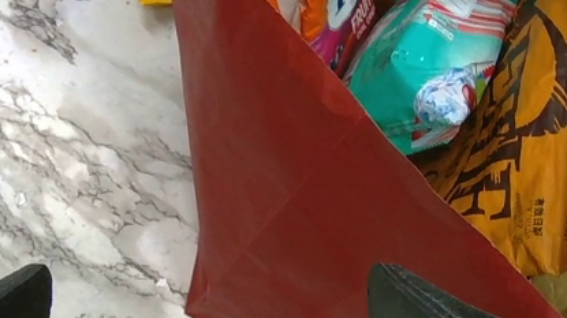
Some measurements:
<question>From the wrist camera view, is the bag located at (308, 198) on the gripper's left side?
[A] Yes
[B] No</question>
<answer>B</answer>
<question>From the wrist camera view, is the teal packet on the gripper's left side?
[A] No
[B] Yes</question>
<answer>A</answer>
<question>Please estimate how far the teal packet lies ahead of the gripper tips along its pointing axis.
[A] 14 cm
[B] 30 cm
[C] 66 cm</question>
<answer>A</answer>
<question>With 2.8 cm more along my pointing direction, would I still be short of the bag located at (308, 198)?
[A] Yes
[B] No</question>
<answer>A</answer>
